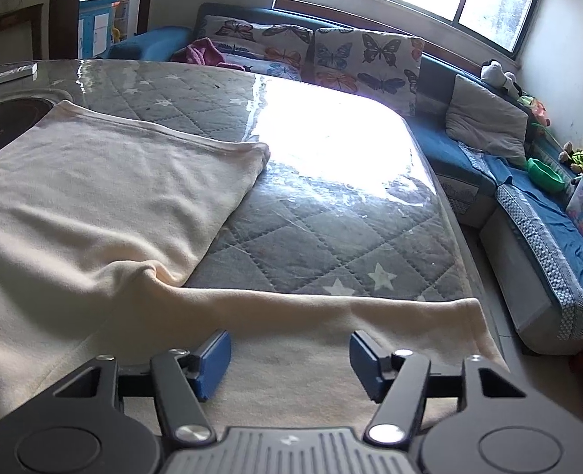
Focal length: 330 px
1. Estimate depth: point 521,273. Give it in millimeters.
Approximately 1154 mm
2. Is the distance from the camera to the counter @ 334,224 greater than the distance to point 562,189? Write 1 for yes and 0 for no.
0
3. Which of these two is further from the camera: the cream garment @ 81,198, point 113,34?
Point 113,34
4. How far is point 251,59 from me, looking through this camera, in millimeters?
Approximately 1513 mm
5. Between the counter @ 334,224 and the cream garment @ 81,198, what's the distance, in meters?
Approximately 0.207 m
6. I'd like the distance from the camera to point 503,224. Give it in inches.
Approximately 52.5 in
